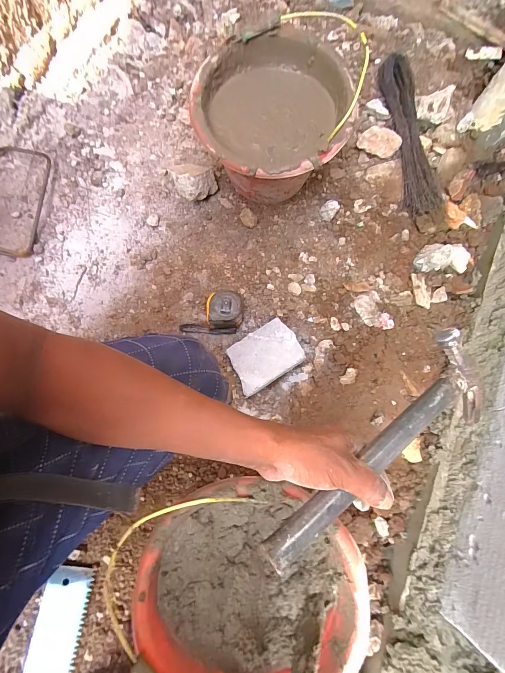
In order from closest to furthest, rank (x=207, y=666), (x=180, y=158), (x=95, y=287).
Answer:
(x=207, y=666), (x=95, y=287), (x=180, y=158)

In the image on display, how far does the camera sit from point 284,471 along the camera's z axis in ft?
0.94

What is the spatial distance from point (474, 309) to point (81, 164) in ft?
3.28

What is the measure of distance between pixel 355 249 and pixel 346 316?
6.62 inches

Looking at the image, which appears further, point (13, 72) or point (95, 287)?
point (13, 72)

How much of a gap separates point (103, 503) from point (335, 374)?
1.643 feet

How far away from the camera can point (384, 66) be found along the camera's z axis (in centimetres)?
83.1

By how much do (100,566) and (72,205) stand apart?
76.5 centimetres

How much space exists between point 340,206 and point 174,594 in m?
0.79

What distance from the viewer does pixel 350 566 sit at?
0.43 m

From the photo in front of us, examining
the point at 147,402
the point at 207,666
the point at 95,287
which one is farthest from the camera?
the point at 95,287

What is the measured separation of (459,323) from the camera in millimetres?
735

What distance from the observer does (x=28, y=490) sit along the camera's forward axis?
0.29 m

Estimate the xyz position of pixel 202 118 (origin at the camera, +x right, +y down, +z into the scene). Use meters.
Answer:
(-0.093, -0.403, 0.591)

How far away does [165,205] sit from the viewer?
756mm

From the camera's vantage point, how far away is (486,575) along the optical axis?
494 mm

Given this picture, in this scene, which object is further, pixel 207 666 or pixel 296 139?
pixel 296 139

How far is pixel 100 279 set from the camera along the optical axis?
0.71 meters

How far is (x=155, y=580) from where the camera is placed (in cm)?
44.4

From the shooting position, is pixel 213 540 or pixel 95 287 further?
pixel 95 287

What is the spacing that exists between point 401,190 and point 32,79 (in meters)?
0.99

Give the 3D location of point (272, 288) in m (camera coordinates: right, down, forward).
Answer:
(0.044, -0.107, 0.716)

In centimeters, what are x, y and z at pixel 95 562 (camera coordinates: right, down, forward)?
(-28.5, 41.0, 58.1)
